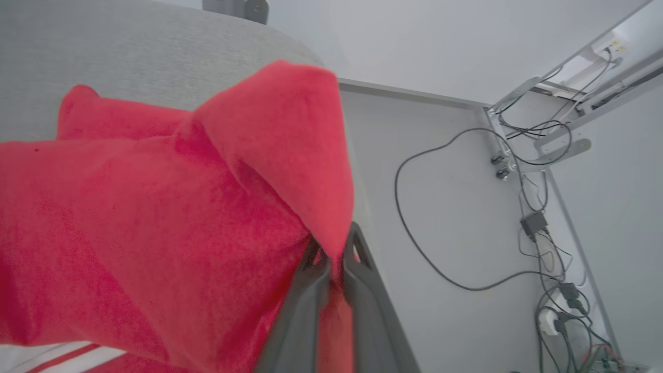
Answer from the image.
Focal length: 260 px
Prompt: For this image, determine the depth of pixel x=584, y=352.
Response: 55.4 cm

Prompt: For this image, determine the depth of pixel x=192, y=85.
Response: 25.5 cm

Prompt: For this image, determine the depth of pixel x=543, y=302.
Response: 55.6 cm

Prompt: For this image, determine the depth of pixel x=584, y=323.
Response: 57.2 cm

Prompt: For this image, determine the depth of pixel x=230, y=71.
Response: 27.1 cm

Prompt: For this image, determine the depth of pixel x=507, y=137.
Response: 67.0 cm

